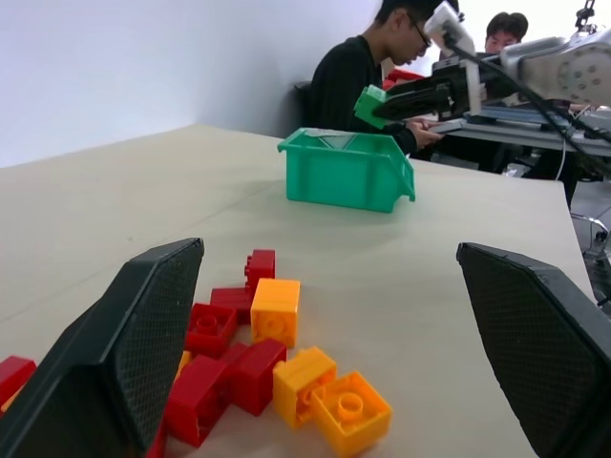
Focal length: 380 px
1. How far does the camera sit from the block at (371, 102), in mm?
439 mm
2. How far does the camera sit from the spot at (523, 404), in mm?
73 mm
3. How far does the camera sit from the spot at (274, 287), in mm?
261 mm
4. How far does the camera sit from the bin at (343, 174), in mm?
447 mm
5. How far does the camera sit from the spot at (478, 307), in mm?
93 mm
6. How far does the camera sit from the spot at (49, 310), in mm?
273 mm
